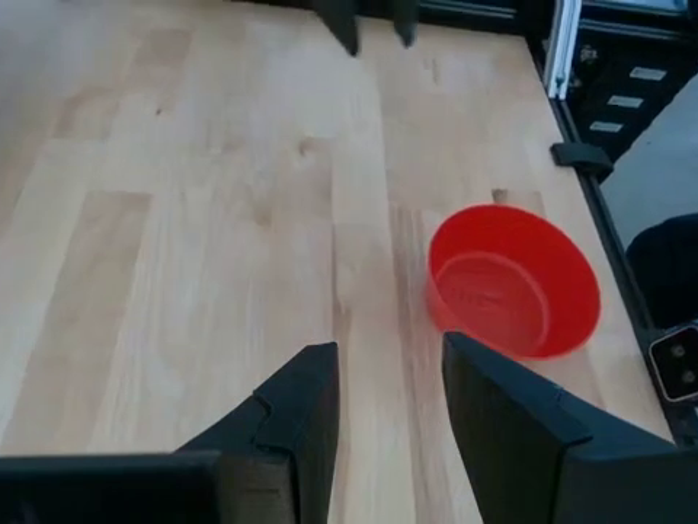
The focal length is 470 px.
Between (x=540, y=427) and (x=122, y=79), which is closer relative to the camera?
(x=540, y=427)

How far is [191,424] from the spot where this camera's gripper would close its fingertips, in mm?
209

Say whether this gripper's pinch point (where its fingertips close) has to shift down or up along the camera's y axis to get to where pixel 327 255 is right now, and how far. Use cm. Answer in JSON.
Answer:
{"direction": "up", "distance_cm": 2.5}

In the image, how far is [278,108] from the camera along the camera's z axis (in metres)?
0.434

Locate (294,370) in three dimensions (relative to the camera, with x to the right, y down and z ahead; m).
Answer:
(-0.010, 0.020, 0.085)

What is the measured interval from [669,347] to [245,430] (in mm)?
353

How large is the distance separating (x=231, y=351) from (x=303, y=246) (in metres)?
0.096

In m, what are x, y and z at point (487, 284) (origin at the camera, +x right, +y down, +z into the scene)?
(0.106, 0.017, 0.360)

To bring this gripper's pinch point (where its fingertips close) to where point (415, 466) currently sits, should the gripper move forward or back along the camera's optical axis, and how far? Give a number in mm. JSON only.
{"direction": "forward", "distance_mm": 172}

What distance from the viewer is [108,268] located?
0.322 m

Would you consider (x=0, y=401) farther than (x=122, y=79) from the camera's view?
No

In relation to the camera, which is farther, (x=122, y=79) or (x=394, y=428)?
(x=122, y=79)

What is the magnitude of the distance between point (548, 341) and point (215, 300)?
233 millimetres

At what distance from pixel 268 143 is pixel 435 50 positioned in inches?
9.45

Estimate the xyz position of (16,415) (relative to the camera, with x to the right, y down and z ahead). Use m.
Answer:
(-0.190, 0.088, 0.263)

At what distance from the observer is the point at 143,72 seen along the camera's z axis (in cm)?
43.4

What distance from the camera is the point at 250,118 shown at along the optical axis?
42.1 cm

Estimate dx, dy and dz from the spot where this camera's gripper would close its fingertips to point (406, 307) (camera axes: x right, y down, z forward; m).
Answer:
(0.033, 0.013, 0.231)

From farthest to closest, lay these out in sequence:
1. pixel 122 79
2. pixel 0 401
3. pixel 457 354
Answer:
1. pixel 122 79
2. pixel 0 401
3. pixel 457 354

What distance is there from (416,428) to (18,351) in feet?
0.821

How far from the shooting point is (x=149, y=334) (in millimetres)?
301

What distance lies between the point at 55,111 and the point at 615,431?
0.459 metres

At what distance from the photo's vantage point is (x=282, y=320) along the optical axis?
321mm

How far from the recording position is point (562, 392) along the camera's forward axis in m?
0.075

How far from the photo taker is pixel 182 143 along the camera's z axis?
394 mm

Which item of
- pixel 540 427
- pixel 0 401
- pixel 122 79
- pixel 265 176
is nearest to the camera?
pixel 540 427

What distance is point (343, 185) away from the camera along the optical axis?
1.298 ft
